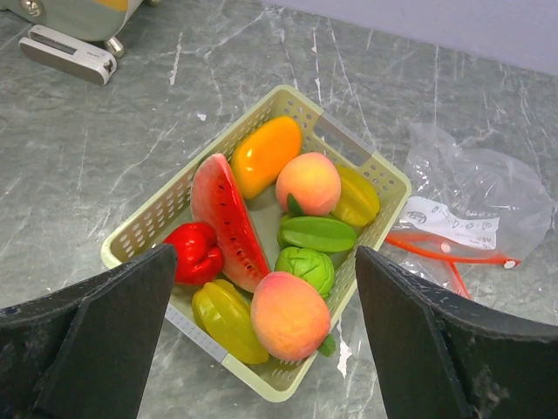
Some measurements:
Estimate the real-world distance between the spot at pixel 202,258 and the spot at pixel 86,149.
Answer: Looks like 8.3 inches.
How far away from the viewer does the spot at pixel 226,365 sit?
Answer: Its depth is about 11.1 inches.
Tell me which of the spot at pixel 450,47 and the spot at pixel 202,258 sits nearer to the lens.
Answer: The spot at pixel 202,258 sits closer.
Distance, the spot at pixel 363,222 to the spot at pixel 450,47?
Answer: I'd say 20.2 inches.
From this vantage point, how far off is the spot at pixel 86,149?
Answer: I'd estimate 16.0 inches.
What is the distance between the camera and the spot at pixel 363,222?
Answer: The camera is 16.6 inches from the spot at pixel 363,222.
